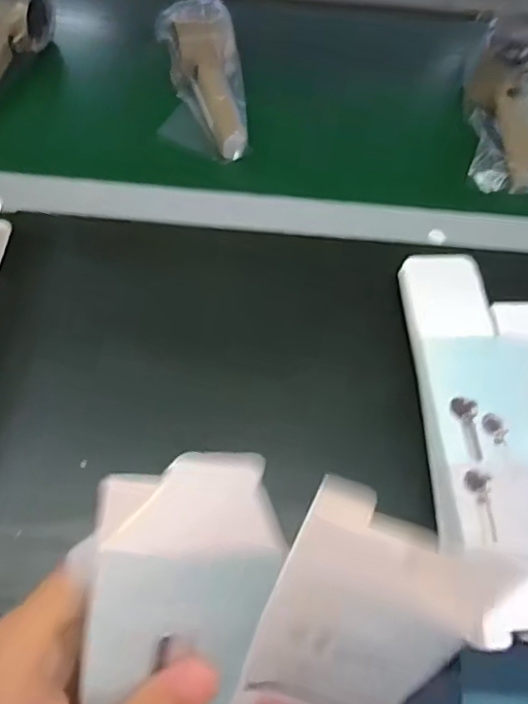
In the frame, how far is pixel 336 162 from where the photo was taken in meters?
0.814

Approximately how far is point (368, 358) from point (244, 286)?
4.57 inches

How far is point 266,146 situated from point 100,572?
28.35 inches

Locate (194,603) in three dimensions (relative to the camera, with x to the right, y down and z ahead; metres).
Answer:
(-0.023, 0.080, 0.194)

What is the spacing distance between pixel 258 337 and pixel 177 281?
81 millimetres

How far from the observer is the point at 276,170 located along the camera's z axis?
0.810 meters

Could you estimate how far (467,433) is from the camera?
413mm

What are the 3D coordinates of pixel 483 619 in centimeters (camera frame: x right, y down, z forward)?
(12.9, 15.7, 36.8)

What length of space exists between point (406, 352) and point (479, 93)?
1.015 feet

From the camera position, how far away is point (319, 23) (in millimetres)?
758

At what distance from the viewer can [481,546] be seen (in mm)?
384

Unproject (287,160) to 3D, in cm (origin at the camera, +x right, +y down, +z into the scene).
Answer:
(3.3, -27.2, 80.9)

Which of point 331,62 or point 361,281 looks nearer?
point 361,281

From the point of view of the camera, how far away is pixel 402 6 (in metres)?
0.748

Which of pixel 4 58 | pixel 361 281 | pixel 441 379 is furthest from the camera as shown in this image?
pixel 4 58

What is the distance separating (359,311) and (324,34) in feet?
1.593

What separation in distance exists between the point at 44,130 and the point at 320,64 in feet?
1.286

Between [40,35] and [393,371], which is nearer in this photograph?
[393,371]

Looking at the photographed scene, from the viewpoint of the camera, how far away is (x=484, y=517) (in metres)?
0.392

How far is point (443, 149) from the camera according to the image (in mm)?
784

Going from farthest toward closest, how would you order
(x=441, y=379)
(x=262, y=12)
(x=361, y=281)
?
1. (x=262, y=12)
2. (x=361, y=281)
3. (x=441, y=379)

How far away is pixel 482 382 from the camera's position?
16.87 inches

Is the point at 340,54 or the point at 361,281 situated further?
the point at 340,54
